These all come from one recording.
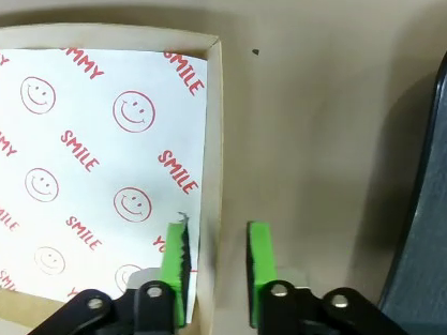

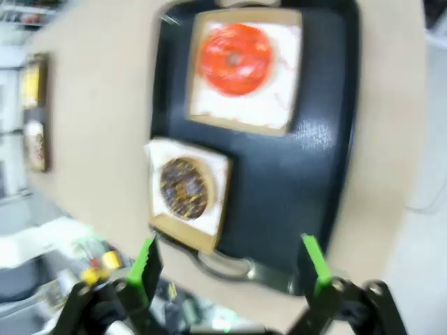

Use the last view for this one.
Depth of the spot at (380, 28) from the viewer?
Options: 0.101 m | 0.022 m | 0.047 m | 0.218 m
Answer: 0.218 m
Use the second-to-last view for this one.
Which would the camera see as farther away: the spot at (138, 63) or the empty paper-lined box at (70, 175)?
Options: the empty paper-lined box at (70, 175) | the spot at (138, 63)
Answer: the empty paper-lined box at (70, 175)
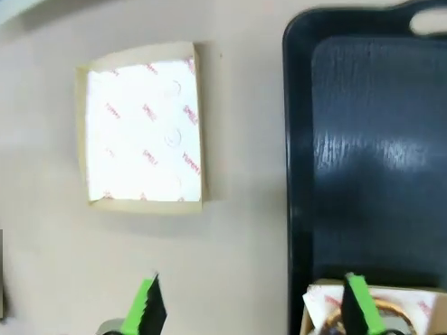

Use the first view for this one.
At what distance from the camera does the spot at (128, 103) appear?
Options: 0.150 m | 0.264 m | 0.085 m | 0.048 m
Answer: 0.150 m
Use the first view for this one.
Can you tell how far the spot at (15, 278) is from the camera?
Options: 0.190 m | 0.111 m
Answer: 0.190 m
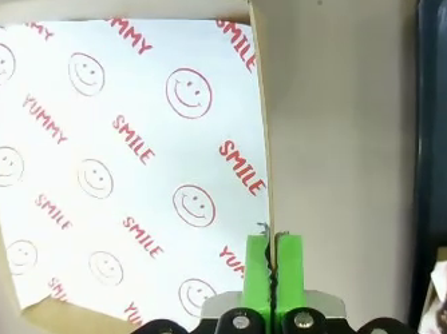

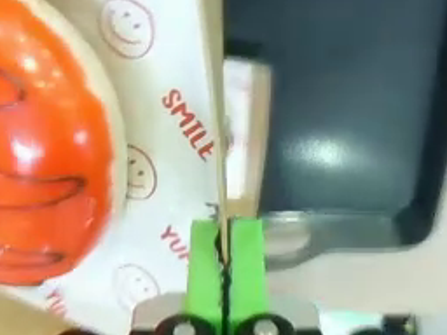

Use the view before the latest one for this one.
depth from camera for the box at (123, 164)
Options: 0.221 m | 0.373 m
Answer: 0.373 m
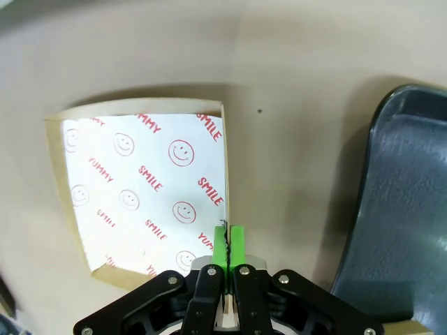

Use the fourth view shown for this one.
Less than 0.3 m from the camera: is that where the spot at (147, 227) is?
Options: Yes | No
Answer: No
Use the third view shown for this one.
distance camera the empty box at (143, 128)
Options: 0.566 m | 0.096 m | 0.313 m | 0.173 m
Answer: 0.313 m
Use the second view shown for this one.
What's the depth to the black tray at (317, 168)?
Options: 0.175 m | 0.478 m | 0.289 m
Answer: 0.289 m
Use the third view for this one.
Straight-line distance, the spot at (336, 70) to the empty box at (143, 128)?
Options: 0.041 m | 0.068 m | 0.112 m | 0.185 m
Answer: 0.185 m
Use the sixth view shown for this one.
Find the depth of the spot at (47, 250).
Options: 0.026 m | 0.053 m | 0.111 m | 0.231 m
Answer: 0.231 m
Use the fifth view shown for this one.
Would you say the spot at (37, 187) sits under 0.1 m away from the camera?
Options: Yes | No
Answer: No
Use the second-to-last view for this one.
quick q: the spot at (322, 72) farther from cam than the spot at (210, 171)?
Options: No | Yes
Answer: Yes
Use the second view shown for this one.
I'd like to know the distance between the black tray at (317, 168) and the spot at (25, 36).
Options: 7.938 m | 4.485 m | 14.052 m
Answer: 4.485 m
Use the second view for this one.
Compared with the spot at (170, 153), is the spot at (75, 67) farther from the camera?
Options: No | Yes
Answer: Yes
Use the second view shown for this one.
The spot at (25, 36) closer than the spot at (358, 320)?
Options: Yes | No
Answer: No
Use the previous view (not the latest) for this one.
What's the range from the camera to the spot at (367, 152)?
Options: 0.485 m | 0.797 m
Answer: 0.485 m
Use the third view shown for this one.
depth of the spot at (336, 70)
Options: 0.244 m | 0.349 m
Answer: 0.244 m
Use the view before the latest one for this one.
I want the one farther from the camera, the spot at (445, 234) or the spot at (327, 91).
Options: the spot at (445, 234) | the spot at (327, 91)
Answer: the spot at (445, 234)
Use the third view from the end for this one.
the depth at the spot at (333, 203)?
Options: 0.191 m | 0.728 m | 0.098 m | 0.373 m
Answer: 0.373 m
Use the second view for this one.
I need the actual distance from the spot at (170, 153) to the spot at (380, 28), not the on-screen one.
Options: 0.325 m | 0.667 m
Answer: 0.325 m
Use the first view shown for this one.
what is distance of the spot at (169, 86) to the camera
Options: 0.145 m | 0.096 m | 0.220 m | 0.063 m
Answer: 0.145 m
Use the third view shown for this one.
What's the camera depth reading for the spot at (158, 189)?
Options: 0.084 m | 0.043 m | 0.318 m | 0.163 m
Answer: 0.318 m
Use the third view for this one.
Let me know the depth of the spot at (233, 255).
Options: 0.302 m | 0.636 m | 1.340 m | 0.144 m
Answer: 0.302 m
